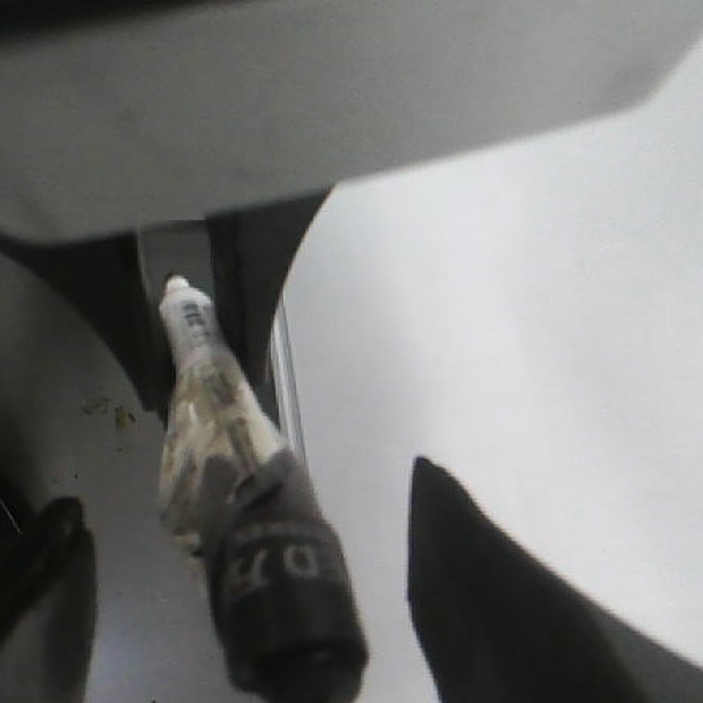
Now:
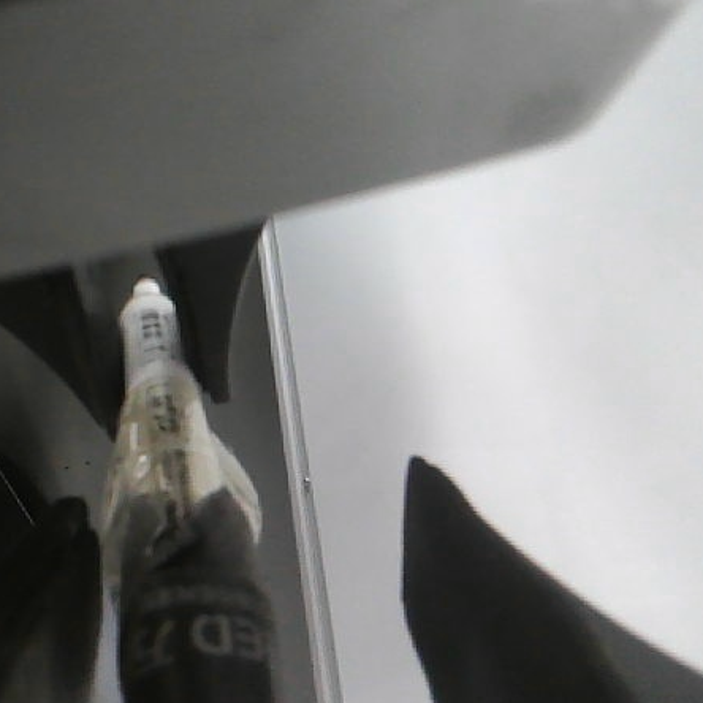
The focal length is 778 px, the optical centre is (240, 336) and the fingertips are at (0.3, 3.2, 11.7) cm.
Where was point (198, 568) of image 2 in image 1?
[282, 507]
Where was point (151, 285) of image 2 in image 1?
[182, 281]
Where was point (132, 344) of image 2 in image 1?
[176, 331]
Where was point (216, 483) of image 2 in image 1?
[275, 446]
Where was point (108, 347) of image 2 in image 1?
[157, 333]
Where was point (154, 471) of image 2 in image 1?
[220, 435]
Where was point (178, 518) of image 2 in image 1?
[252, 471]
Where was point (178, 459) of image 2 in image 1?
[240, 425]
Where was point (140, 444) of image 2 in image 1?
[201, 414]
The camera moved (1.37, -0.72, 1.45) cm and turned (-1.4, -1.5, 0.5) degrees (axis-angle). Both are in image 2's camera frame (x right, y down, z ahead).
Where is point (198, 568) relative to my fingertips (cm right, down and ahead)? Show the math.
Same point in image 1: (282, 507)
Lens distortion: small
With the camera's turn undone = (282, 507) rotated by (1.4, 1.5, -0.5) degrees = (304, 487)
Disparity in x = 304 - 198 = 106 px
Pixels from centre = 304 - 240 = 64 px
Depth = (focal length × move right - pixels from centre × move ahead) / disparity = (778 × 1.37 - 64 × 1.45) / 106 = (1065.86 - 92.8) / 106 = 973.06 / 106 = 9.2 cm
Right of the camera = (x - centre x) × depth / focal length = (198 - 240) × 9.2 / 778 = -0.5 cm
Down from the camera = (y - centre y) × depth / focal length = (568 - 336) × 9.2 / 778 = 2.7 cm
Offset = (right, down, depth) - fingertips = (-0.5, 2.7, 9.2) - (0.3, 3.2, 11.7) = (-0.8, -0.5, -2.5) cm
Between the fingers? maybe
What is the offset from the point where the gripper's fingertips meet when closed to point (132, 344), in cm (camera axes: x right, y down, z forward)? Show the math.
Same point in image 1: (176, 331)
Lens distortion: small
With the camera's turn undone = (176, 331) rotated by (1.4, 1.5, -0.5) degrees = (196, 312)
Disparity in x = 196 - 132 = 64 px
Pixels from centre = 196 - 240 = -44 px
Depth = (focal length × move right - pixels from centre × move ahead) / disparity = (778 × 1.37 - (-44) × 1.45) / 64 = (1065.86 - (-63.8)) / 64 = 1129.66 / 64 = 17.7 cm
Right of the camera = (x - centre x) × depth / focal length = (132 - 240) × 17.7 / 778 = -2.5 cm
Down from the camera = (y - centre y) × depth / focal length = (344 - 336) × 17.7 / 778 = 0.2 cm
Offset = (right, down, depth) - fingertips = (-2.5, 0.2, 17.7) - (0.3, 3.2, 11.7) = (-2.8, -3.0, 6.0) cm
Between the fingers? no
